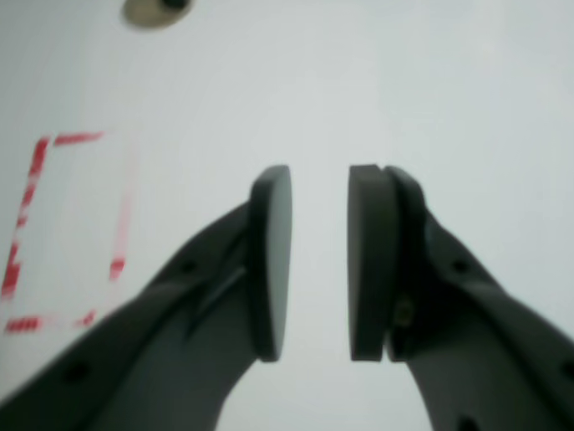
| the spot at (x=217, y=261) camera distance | 85 millimetres |
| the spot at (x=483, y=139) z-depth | 313 millimetres |
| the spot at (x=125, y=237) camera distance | 331 millimetres |
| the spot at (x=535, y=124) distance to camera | 311 millimetres |
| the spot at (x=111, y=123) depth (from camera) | 387 millimetres |
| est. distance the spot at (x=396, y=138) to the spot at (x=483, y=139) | 62 millimetres |
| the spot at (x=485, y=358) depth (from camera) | 68 millimetres |
